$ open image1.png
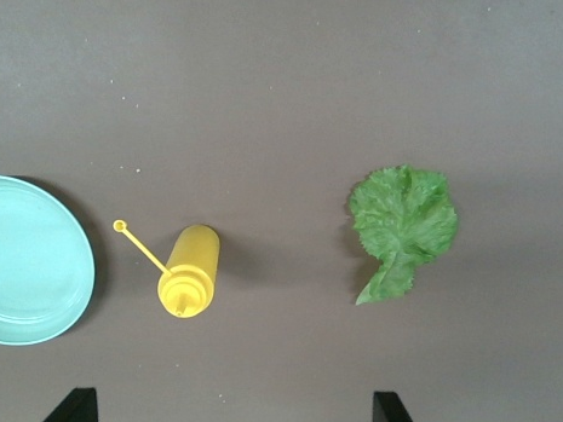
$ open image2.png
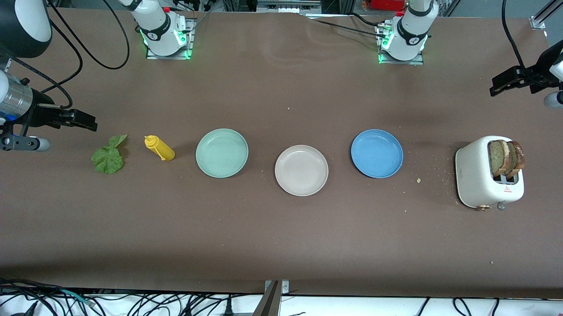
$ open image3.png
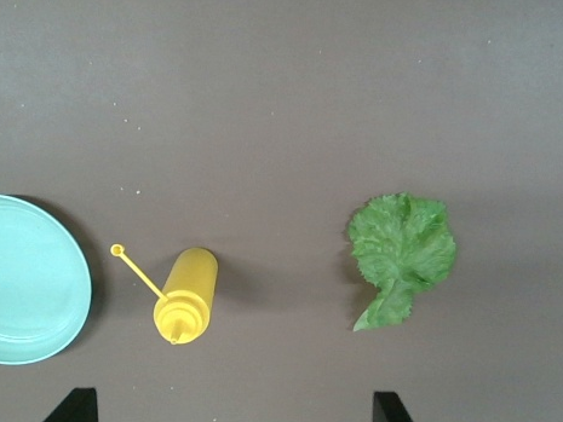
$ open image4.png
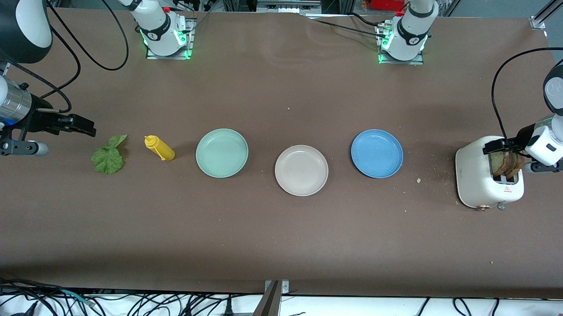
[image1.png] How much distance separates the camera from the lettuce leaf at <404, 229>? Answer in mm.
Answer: Around 519 millimeters.
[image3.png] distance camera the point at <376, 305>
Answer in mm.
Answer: Around 526 millimeters.
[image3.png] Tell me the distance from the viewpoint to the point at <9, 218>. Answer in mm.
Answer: Around 506 millimeters.
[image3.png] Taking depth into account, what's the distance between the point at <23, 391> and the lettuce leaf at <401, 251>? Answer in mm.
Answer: Around 484 millimeters.
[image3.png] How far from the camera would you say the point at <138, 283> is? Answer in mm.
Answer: Around 531 millimeters.
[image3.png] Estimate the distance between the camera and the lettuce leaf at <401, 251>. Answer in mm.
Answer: Around 516 millimeters.
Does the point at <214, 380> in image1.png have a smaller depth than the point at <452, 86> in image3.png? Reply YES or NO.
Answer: NO.
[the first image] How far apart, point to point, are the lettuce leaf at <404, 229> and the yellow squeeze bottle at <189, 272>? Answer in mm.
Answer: Around 250 millimeters.
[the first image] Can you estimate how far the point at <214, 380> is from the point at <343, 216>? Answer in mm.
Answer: Around 258 millimeters.
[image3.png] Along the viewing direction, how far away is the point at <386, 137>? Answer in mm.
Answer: Around 505 millimeters.
